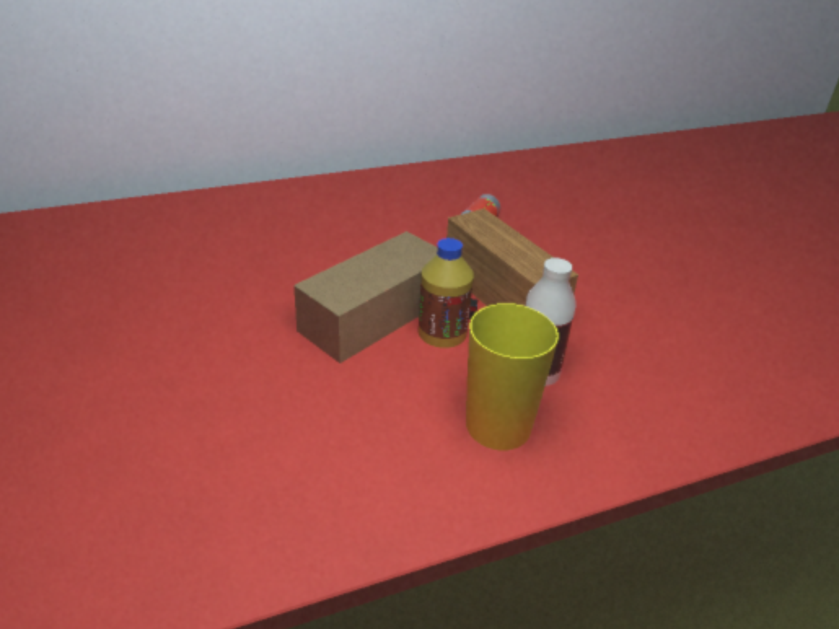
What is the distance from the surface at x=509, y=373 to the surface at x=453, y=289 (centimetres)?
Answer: 18
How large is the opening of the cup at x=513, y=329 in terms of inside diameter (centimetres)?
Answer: 9
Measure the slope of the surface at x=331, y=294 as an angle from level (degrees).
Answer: 0
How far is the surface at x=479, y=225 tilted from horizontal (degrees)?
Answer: 0
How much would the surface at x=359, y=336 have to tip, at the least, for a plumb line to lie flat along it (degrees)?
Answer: 0
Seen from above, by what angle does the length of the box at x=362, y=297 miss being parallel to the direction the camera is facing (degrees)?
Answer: 41
